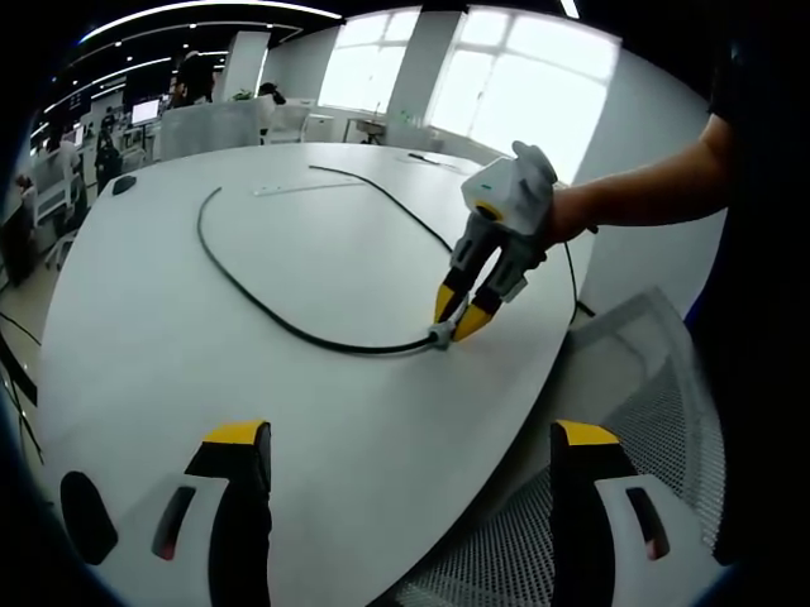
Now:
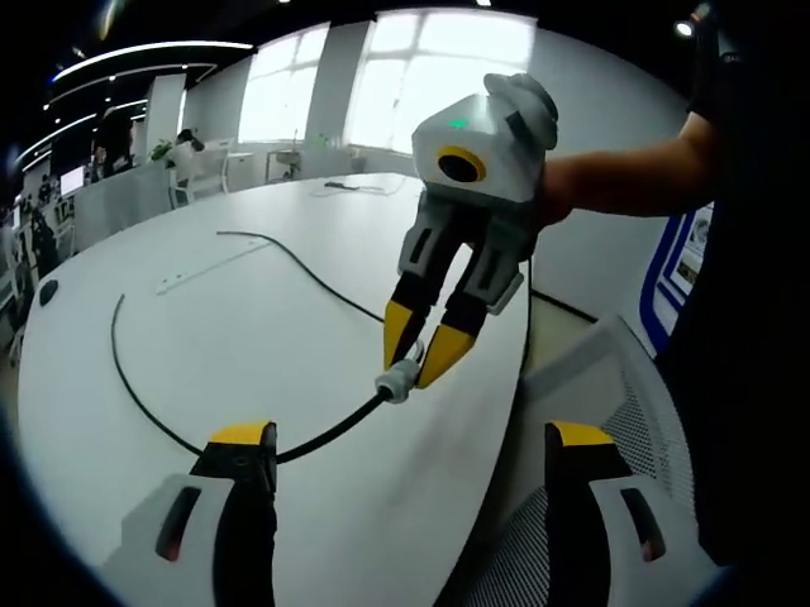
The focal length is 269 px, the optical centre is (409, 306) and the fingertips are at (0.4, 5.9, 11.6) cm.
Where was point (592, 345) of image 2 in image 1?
[633, 307]
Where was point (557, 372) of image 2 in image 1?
[602, 327]
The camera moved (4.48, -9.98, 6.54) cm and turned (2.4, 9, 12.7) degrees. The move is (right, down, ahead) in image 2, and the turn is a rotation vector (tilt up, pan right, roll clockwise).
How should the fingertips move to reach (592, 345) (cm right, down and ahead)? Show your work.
In image 1: (633, 307)
Lens distortion: too large to triangulate
Estimated depth ≈ 26.8 cm
Right of the camera ≈ 22.2 cm
Down from the camera ≈ 4.8 cm
From the fingertips = (right, down, depth) - fingertips = (22.2, 4.8, 26.8) - (0.4, 5.9, 11.6) = (21.8, -1.1, 15.2) cm
Is that point where the fingertips would close? no
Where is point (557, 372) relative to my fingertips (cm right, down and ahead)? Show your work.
In image 1: (602, 327)
Lens distortion: too large to triangulate
Estimated depth ≈ 30.3 cm
Right of the camera ≈ 19.2 cm
Down from the camera ≈ 8.6 cm
From the fingertips = (right, down, depth) - fingertips = (19.2, 8.6, 30.3) - (0.4, 5.9, 11.6) = (18.8, 2.7, 18.7) cm
Is that point where the fingertips would close? no
